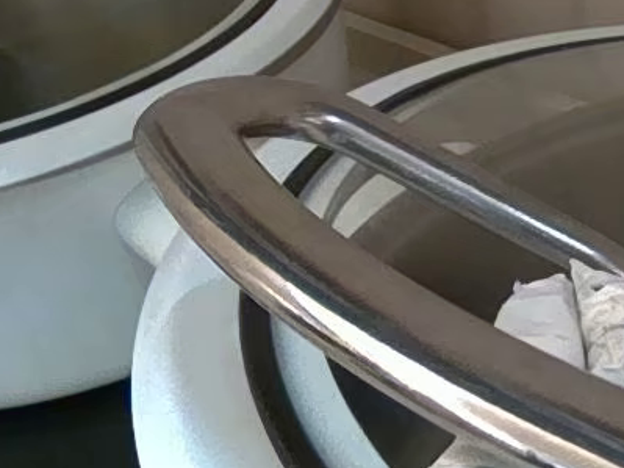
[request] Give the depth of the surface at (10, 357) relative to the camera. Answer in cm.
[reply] It's roughly 41.4 cm from the lens.
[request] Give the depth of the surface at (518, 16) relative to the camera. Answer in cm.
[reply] It's roughly 52.5 cm from the lens.
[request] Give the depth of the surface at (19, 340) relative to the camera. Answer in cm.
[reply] It's roughly 41.1 cm from the lens.
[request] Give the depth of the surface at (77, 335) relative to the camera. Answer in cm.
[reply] It's roughly 41.8 cm from the lens.
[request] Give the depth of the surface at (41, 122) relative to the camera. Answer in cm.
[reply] It's roughly 39.3 cm from the lens.
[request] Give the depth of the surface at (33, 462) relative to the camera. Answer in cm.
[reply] It's roughly 41.1 cm from the lens.
